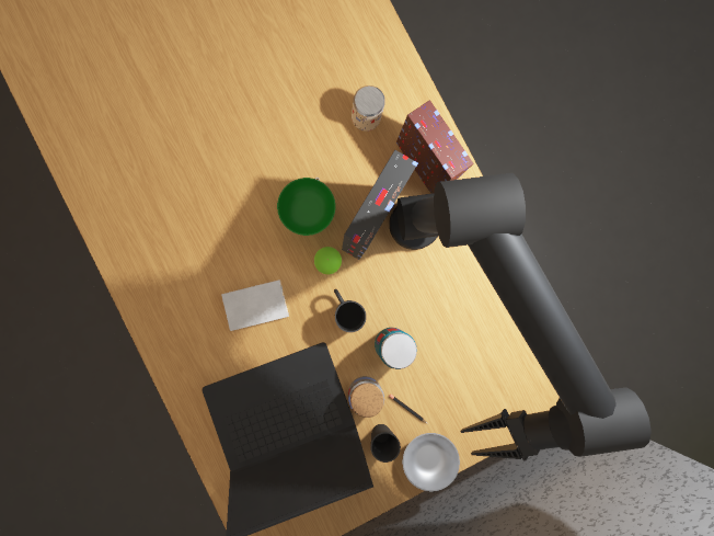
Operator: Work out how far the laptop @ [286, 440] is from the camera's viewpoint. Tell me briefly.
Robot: About 1.20 meters.
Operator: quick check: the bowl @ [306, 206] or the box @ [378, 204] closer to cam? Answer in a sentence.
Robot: The box sits closer.
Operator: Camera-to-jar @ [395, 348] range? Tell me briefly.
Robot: Depth: 1.08 meters.
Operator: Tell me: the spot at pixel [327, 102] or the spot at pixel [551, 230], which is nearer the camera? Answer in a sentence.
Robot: The spot at pixel [327, 102] is closest.
